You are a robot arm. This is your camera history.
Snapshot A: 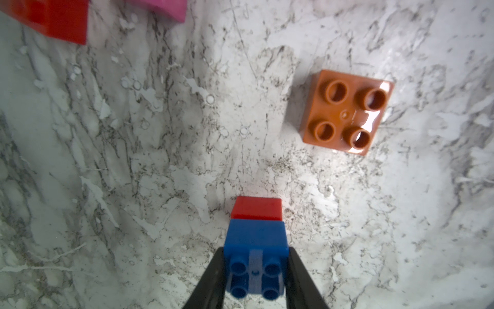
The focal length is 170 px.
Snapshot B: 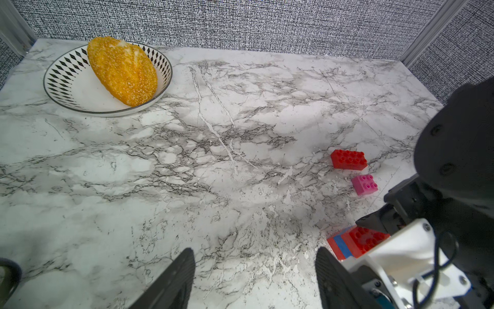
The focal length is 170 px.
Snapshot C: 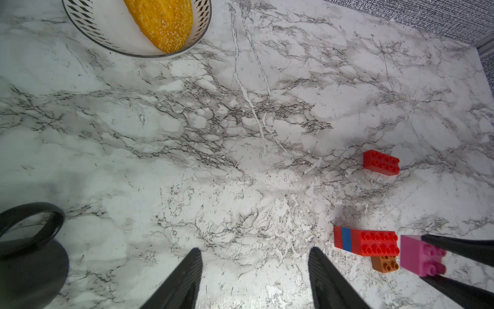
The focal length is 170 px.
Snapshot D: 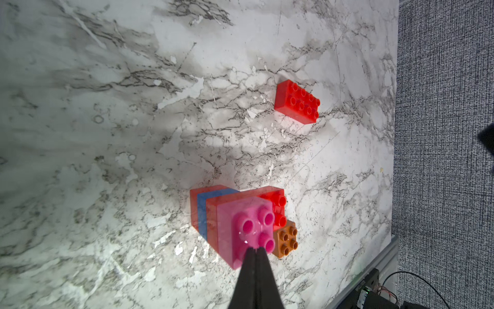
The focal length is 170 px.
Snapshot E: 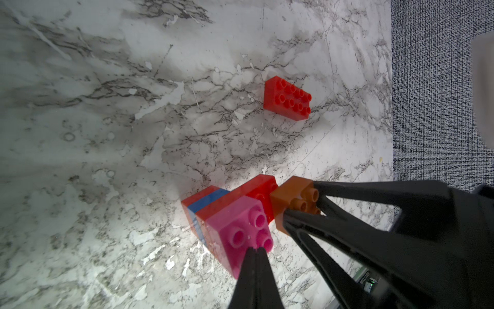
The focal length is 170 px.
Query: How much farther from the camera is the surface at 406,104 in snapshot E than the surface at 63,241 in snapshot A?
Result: 36.6cm.
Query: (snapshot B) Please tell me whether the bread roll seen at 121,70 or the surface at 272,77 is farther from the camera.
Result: The surface at 272,77.
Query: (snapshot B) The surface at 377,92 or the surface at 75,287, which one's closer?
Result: The surface at 75,287.
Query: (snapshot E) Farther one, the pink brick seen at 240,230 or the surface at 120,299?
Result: The surface at 120,299.
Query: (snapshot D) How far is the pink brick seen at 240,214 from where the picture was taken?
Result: ~9.6cm.
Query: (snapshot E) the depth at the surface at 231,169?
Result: ~17.3cm.
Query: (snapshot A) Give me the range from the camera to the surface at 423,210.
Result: ~10.8cm.
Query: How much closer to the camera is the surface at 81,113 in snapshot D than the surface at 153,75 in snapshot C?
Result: 16.9cm.
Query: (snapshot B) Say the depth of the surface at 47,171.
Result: ~25.4cm.
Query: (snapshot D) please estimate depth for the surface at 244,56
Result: ~17.8cm.
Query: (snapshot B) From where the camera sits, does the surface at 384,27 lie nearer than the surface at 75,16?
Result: No.
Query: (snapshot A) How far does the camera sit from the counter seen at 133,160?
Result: ~11.9cm.
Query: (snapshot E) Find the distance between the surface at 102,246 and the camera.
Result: ~11.6cm.
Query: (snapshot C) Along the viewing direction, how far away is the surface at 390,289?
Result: ~28.9cm.
